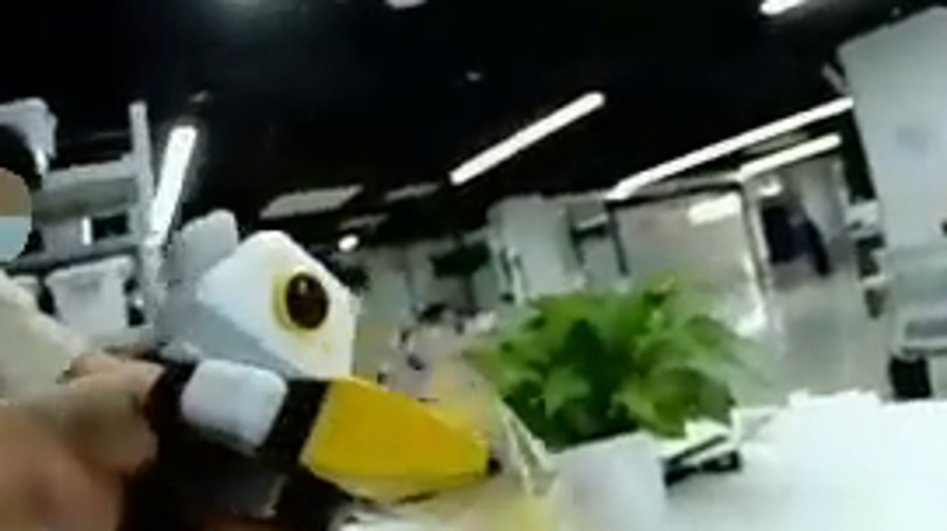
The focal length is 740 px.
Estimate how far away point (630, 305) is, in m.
0.906
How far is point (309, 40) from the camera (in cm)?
358.0
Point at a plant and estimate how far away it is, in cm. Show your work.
Location: (599, 365)
Endpoints: (601, 292), (620, 434)
Size in the image = √((620 − 601)² + (434 − 292)²) = 143 px
Physical size ≈ 17.5 cm
Distance = focal length × physical size ÷ size in the image = 740 × 17.5 ÷ 143 = 90.6 cm
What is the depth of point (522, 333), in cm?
91.7
